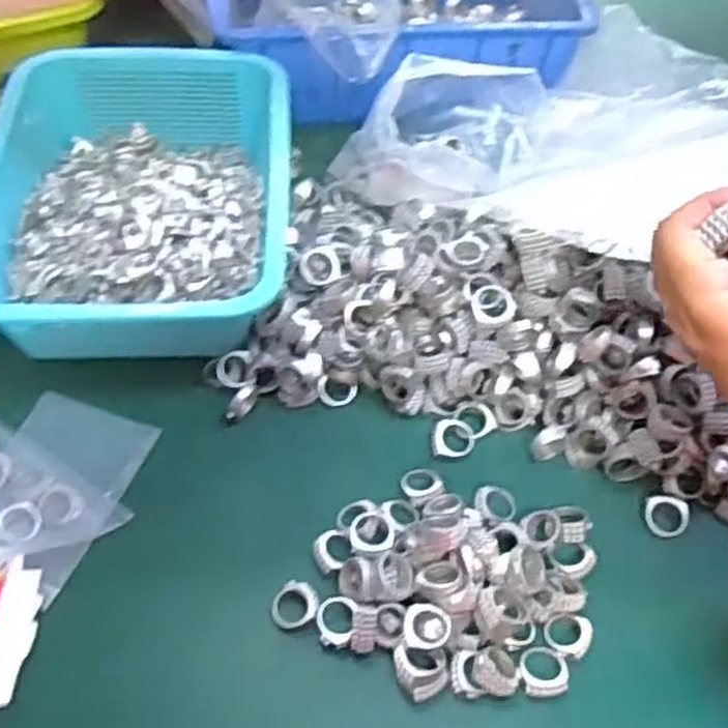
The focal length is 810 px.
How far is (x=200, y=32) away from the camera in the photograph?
2.167ft

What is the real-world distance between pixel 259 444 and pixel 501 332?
0.161 m

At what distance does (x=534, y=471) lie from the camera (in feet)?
1.572

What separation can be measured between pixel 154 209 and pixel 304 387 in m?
0.137

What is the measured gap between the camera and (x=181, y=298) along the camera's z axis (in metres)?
0.472

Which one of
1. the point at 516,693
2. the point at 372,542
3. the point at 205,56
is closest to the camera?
the point at 516,693

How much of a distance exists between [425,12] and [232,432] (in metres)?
0.472

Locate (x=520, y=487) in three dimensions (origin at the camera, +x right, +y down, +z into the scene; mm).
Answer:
(92, 74, 473)

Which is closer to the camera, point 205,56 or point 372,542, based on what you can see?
point 372,542

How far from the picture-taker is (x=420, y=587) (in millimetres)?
406

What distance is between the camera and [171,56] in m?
0.624

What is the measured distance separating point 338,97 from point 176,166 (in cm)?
17.6

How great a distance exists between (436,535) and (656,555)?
0.132 m

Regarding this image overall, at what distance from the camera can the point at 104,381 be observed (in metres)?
0.508

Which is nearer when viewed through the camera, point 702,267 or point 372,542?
point 702,267

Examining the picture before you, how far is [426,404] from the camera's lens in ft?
1.635

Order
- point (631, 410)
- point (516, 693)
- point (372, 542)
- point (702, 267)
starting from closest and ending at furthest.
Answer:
point (702, 267) → point (516, 693) → point (372, 542) → point (631, 410)

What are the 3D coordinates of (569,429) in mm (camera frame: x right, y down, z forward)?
(120, 40, 473)

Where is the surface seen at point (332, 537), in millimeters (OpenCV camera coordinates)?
(-17, 97, 439)

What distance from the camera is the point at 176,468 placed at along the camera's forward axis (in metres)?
0.477

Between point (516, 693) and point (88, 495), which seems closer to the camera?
point (516, 693)

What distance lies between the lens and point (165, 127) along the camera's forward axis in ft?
2.100

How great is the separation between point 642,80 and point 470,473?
40.5cm
